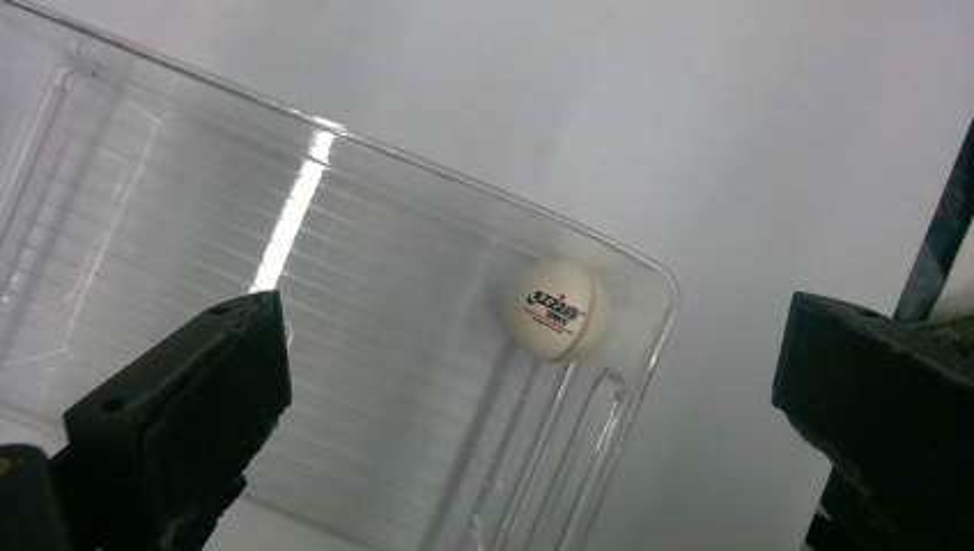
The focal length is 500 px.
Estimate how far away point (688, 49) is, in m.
0.225
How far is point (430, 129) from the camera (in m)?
0.224
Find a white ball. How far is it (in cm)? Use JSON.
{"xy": [559, 301], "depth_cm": 17.9}
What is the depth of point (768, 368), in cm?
23.0
